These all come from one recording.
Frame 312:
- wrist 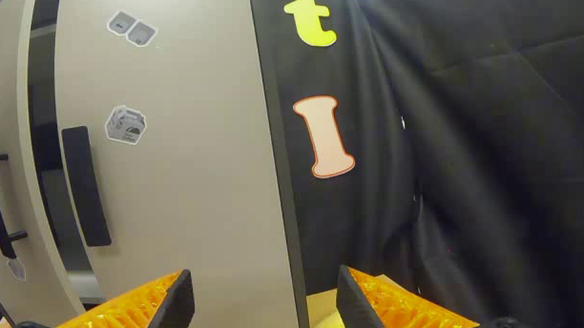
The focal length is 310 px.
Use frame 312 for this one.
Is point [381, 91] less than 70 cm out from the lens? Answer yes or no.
no
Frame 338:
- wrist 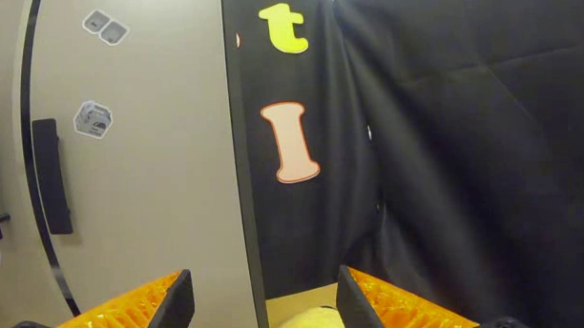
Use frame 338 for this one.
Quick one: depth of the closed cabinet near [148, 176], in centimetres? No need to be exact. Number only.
30
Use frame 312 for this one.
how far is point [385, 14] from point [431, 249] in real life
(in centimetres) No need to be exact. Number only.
106
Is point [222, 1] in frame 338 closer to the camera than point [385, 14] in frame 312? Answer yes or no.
yes
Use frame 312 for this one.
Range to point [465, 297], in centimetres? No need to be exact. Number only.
86
